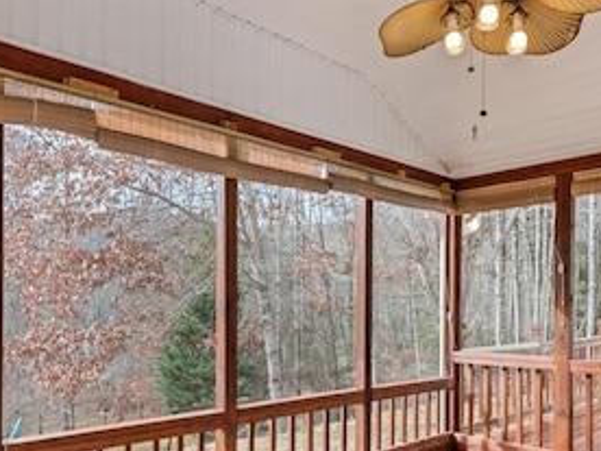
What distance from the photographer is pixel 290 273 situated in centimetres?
520

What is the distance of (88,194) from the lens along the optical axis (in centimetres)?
385

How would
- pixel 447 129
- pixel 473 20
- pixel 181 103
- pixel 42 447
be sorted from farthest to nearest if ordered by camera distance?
pixel 447 129, pixel 181 103, pixel 42 447, pixel 473 20

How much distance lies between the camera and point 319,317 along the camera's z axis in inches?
207

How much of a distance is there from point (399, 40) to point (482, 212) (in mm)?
2888

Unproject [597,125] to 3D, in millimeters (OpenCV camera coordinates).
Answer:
(2054, -680, 3904)

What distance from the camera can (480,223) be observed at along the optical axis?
510 centimetres

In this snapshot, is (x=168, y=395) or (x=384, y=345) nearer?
(x=168, y=395)

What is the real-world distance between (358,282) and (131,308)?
161 centimetres

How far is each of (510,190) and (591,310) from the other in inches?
45.5

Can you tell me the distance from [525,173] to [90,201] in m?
3.22

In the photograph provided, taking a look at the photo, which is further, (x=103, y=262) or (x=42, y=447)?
(x=103, y=262)

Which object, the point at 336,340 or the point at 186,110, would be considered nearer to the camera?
the point at 186,110

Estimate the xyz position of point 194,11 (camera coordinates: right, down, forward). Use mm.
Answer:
(-554, -1164, 3488)

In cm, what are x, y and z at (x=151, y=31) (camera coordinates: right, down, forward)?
(-76, -101, 335)

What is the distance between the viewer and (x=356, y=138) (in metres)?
4.33

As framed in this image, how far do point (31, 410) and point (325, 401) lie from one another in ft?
5.91

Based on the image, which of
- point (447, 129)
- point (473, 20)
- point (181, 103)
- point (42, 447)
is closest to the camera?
point (473, 20)

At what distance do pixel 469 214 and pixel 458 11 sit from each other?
316 cm

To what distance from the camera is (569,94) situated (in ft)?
12.3

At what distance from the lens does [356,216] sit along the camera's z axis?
460 cm

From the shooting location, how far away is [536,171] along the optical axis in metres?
4.55

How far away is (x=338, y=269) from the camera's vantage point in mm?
5229
